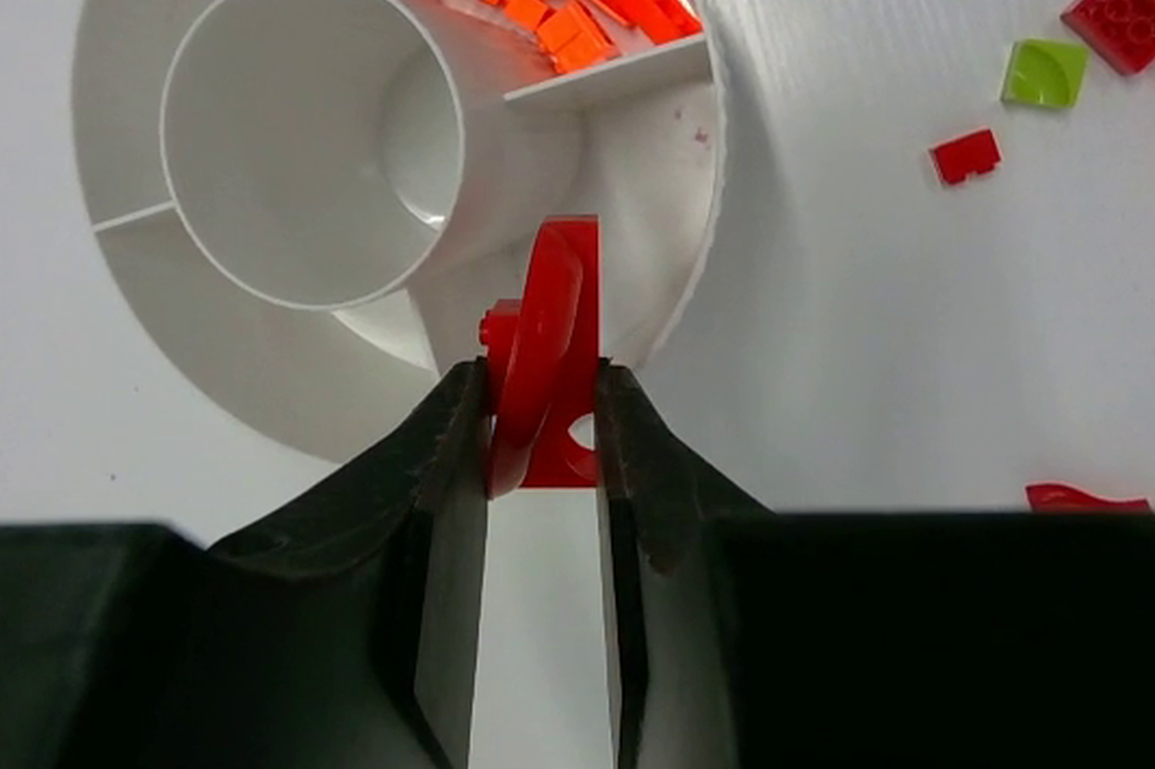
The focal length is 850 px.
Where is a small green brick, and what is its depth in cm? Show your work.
Position in the image: (1043, 76)
Endpoints: (1041, 104), (1049, 42)
Apparent size = √((1049 - 1041)² + (104 - 42)²) = 63 px
Physical size ≈ 1.6 cm
Distance from the camera = focal length × physical size / apparent size = 850 × 1.6 / 63 = 21.6 cm
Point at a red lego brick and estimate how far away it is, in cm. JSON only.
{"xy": [1121, 16], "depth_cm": 21.7}
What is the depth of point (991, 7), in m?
0.231
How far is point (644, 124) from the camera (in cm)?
23.4
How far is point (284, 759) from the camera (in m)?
0.057
